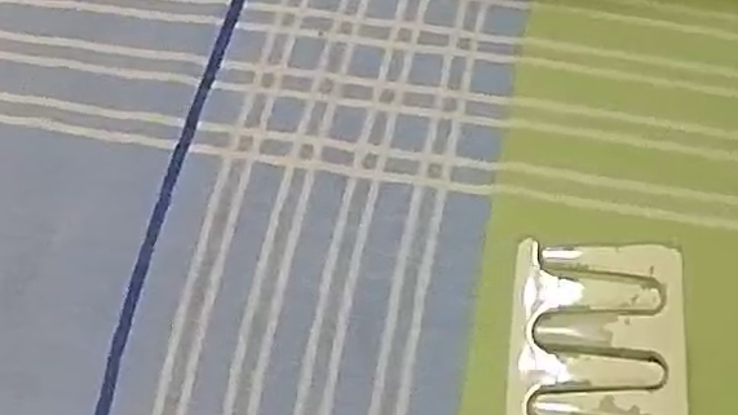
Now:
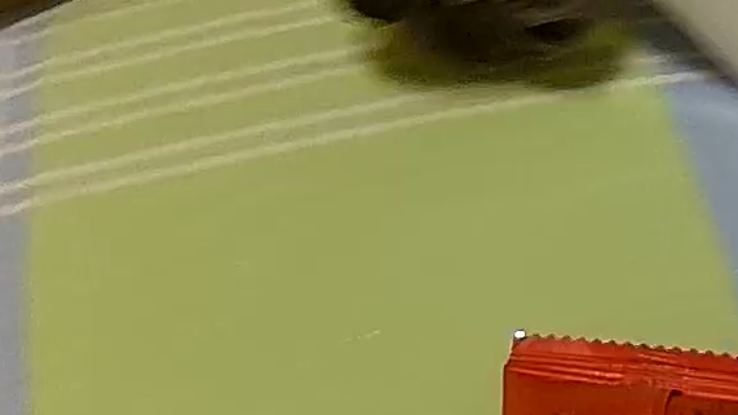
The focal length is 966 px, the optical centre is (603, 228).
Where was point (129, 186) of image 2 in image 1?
[605, 213]
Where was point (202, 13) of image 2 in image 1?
[704, 55]
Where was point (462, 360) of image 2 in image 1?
out of view
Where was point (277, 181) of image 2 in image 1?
out of view
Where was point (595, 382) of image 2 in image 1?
out of view
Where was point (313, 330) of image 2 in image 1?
out of view
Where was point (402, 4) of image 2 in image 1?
out of view
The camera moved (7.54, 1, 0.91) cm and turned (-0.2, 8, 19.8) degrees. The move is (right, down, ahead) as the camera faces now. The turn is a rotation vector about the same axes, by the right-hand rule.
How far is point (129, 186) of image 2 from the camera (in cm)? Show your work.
In image 1: (605, 213)
Lens distortion: too large to triangulate
Depth by eye ≈ 19.4 cm
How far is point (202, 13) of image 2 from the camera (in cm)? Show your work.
In image 1: (704, 55)
Lens distortion: too large to triangulate
Depth by eye ≈ 21.7 cm
